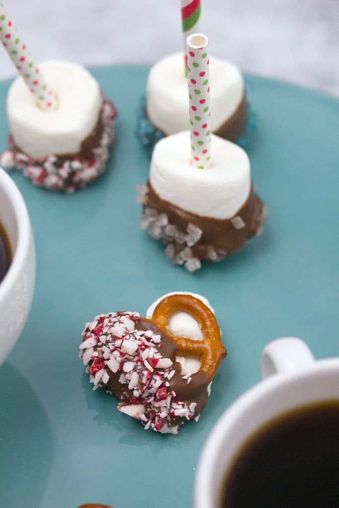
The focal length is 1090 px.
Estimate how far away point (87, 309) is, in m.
0.328
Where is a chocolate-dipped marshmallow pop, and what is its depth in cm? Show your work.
Pixel: (200, 182)
Edge pixels: (196, 33), (200, 265)
Size in pixels = sqrt((200 - 196)**2 + (265 - 33)**2) = 232 px
True size ~ 7.0 cm
Depth = focal length * true size / size in pixels = 1090 * 7.0 / 232 = 32.9 cm
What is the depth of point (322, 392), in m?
0.247
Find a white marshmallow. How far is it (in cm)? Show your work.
Pixel: (201, 183)
Edge pixels: (151, 162), (249, 190)
Size in pixels = sqrt((249 - 151)**2 + (190 - 162)**2) = 102 px
True size ~ 3.1 cm
Depth = focal length * true size / size in pixels = 1090 * 3.1 / 102 = 33.1 cm
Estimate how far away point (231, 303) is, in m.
0.329
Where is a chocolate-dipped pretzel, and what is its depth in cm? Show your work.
Pixel: (153, 362)
Edge pixels: (83, 340), (211, 380)
Size in pixels = sqrt((211 - 83)**2 + (380 - 340)**2) = 134 px
True size ~ 3.7 cm
Depth = focal length * true size / size in pixels = 1090 * 3.7 / 134 = 30.1 cm
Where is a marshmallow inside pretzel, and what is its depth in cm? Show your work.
Pixel: (184, 330)
Edge pixels: (175, 291), (193, 373)
Size in pixels = sqrt((193 - 175)**2 + (373 - 291)**2) = 84 px
True size ~ 2.4 cm
Depth = focal length * true size / size in pixels = 1090 * 2.4 / 84 = 31.1 cm
